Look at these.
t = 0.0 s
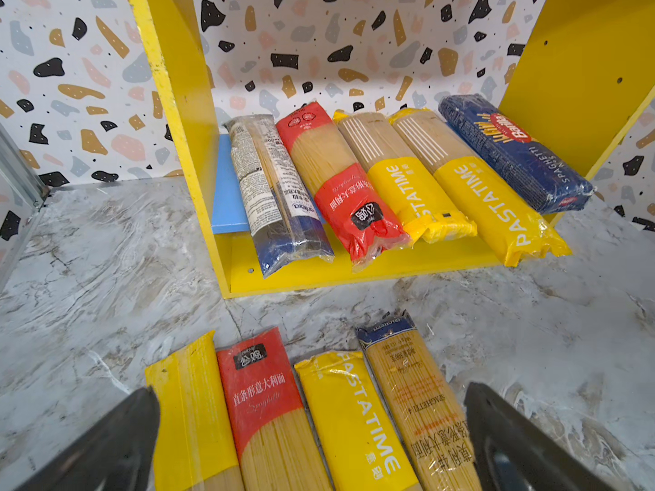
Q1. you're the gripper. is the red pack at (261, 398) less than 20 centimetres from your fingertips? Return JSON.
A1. {"result": false}

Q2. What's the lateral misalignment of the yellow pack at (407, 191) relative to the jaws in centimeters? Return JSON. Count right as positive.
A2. {"right_cm": 11.5}

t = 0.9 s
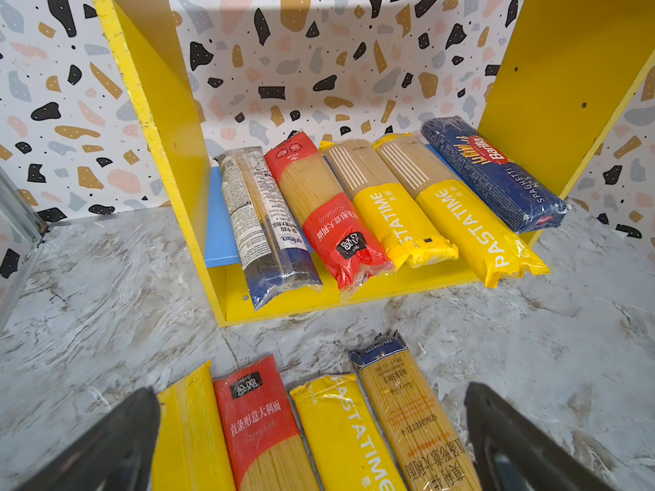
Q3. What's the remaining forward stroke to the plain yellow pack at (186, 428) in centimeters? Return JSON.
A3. {"result_cm": 16.4}

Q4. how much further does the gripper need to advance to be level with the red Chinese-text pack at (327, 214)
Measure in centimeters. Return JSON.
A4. {"result_cm": 28.4}

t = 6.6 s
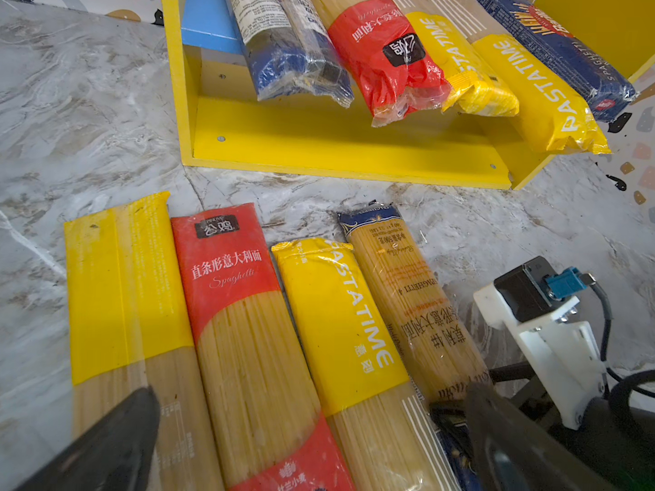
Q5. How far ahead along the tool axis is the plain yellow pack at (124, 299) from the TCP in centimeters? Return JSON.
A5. {"result_cm": 13.1}

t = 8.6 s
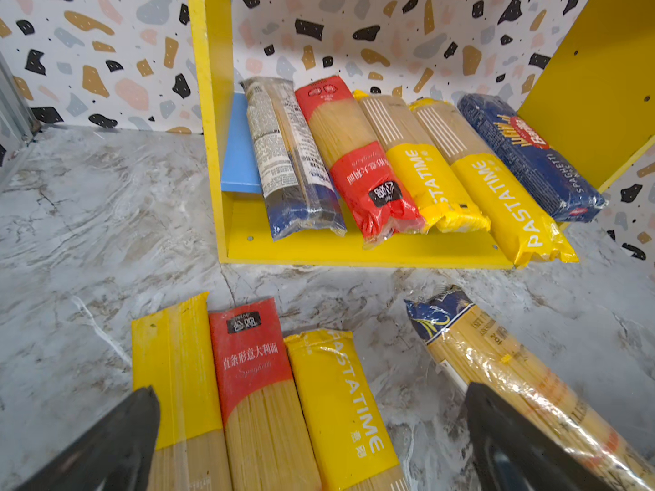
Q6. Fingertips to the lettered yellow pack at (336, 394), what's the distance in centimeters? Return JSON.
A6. {"result_cm": 26.6}

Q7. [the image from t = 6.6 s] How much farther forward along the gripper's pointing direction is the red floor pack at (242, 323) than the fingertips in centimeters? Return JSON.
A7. {"result_cm": 13.1}

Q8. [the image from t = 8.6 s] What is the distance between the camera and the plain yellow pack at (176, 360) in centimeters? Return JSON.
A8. {"result_cm": 32.9}

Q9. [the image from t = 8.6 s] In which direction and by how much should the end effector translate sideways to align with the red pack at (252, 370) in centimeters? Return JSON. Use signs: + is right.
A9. {"right_cm": -6.4}

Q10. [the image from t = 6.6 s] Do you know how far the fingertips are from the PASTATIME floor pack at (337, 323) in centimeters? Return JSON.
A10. {"result_cm": 18.1}

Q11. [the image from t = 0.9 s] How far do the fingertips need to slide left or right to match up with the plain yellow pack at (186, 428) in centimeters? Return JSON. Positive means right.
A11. {"right_cm": -14.6}

